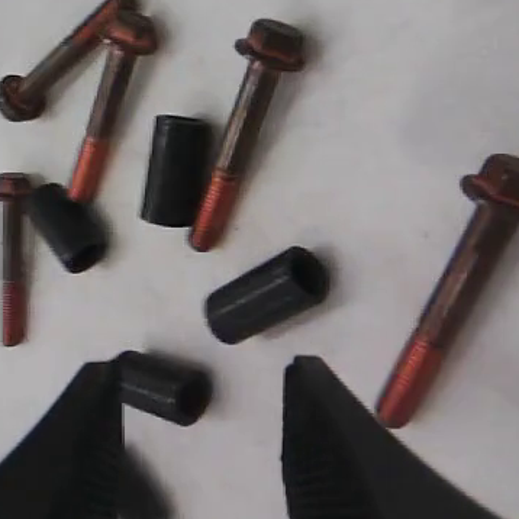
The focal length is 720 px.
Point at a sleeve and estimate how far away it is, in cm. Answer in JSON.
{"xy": [163, 387], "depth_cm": 23.7}
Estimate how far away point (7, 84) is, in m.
0.29
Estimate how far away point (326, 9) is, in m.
0.21
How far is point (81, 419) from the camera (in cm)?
9.9
